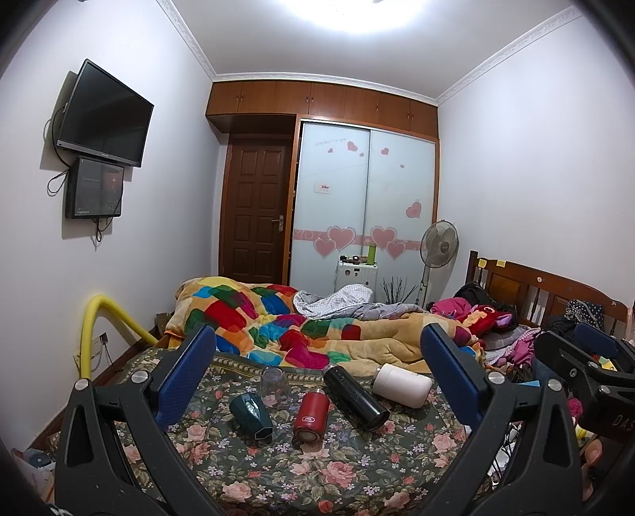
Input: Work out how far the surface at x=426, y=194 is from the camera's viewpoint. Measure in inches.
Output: ~90.5 inches.
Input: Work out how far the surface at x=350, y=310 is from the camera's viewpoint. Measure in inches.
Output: ~42.3 inches.
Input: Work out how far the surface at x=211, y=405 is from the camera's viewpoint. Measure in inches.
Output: ~17.7 inches.
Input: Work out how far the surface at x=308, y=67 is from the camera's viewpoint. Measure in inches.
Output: ~72.8 inches.
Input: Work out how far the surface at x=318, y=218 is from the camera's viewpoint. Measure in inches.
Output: ~90.6 inches.
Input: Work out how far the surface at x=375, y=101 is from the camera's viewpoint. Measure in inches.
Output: ~83.1 inches.
